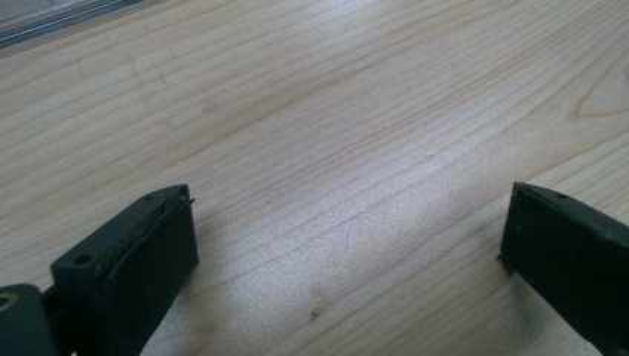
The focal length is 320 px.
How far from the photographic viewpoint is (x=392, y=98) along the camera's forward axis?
0.12 m

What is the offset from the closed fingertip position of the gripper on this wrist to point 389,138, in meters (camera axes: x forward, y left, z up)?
(0.000, -0.017, 0.021)

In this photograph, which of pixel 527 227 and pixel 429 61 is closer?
pixel 527 227

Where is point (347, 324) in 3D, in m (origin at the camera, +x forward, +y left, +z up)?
(0.089, -0.009, -0.040)

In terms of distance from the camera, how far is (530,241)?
0.249 ft

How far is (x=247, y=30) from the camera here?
5.37 inches

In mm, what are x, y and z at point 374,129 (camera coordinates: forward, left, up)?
(115, -21, 17)

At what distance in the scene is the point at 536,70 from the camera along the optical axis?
12.6 cm

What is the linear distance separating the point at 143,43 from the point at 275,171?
0.273 ft

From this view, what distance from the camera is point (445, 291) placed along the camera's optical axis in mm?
92

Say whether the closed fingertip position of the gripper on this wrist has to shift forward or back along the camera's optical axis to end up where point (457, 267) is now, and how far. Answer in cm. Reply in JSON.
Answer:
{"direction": "back", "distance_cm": 1.9}

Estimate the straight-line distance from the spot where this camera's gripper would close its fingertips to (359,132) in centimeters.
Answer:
2.5

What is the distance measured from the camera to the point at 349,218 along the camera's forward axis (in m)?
0.10

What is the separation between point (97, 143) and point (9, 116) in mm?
37

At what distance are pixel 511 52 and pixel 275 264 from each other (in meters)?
0.12

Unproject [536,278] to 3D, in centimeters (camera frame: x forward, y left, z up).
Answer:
(7.5, -5.2, -2.3)

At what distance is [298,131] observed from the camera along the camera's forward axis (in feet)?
0.38

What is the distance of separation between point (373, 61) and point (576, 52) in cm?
8.3

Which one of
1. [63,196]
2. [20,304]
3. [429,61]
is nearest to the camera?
[20,304]

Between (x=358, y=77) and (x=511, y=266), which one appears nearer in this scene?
(x=511, y=266)

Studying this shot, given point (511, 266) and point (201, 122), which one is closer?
point (511, 266)

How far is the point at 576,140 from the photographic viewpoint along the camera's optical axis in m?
0.11

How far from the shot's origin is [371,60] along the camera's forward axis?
12.9 cm

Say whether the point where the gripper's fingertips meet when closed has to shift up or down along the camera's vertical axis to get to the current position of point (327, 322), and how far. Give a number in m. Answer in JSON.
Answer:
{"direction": "down", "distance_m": 0.033}

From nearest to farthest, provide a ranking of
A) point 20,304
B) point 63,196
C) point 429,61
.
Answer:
point 20,304 → point 63,196 → point 429,61

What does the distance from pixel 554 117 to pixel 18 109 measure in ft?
0.65

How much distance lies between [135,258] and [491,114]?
12.0 cm
